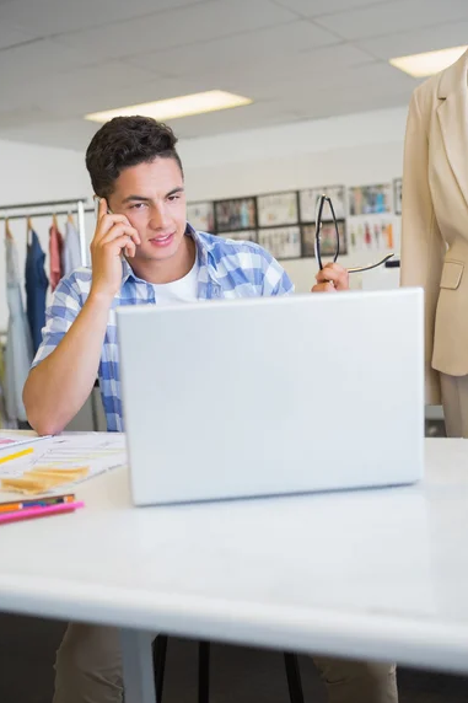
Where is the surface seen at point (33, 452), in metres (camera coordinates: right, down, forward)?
(-0.30, 0.15, 1.25)

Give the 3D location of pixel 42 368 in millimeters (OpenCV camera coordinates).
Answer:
(-342, 30, 1468)

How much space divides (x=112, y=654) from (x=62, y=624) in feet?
4.32

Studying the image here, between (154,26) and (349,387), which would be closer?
(349,387)

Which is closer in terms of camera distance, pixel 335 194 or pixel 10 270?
pixel 10 270

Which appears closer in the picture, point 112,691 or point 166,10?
point 112,691

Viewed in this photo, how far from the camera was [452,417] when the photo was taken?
72.5 inches

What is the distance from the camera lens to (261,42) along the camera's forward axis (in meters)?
4.74

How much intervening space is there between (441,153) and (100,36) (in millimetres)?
3088

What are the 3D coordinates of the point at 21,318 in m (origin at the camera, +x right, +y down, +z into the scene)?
(-1.14, -0.17, 4.42)

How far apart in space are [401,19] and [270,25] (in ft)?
2.37

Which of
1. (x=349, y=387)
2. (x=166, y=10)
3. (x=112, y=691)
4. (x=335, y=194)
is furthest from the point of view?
(x=335, y=194)

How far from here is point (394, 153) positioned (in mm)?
7572

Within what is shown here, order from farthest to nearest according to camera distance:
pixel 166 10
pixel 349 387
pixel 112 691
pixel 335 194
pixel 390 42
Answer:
1. pixel 335 194
2. pixel 390 42
3. pixel 166 10
4. pixel 112 691
5. pixel 349 387

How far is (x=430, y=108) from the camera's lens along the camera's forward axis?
6.00ft

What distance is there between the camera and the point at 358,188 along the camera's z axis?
25.4ft

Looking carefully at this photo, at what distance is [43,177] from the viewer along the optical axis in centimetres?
804

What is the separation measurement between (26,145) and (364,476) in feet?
24.6

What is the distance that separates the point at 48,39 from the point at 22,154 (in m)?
3.51

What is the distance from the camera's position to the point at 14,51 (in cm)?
453

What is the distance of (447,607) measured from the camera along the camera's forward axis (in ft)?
1.82

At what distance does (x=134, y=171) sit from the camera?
163 centimetres

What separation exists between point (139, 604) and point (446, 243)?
149 cm
